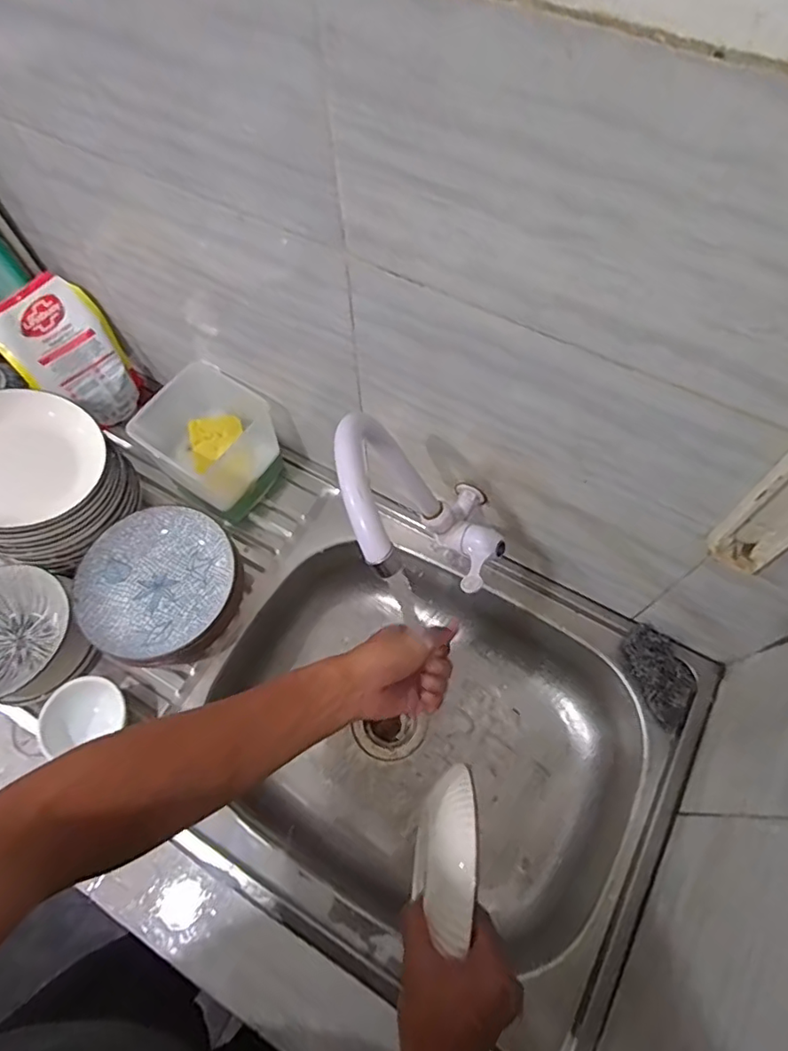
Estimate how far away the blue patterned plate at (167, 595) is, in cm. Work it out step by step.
Edges: (72, 586), (242, 586)
Physical size ≈ 21.3 cm
Size in the image = 242 - 72 = 170 px
Focal length ≈ 570 px
Depth = focal length · physical size / size in the image = 570 · 21.3 / 170 = 71.4 cm
